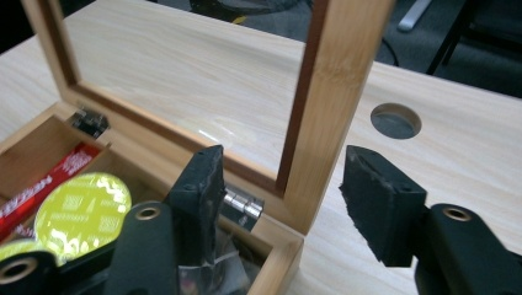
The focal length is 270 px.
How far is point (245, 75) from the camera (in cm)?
33.6
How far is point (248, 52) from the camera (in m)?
0.363
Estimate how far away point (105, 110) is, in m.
0.194
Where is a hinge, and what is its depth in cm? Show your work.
Pixel: (241, 209)
Edge pixels: (233, 222), (247, 193)
Apparent span = √((247 − 233)² + (222 − 193)²) = 32 px
Actual span ≈ 1.8 cm
Depth = focal length × actual span / apparent span = 270 × 1.8 / 32 = 15.2 cm
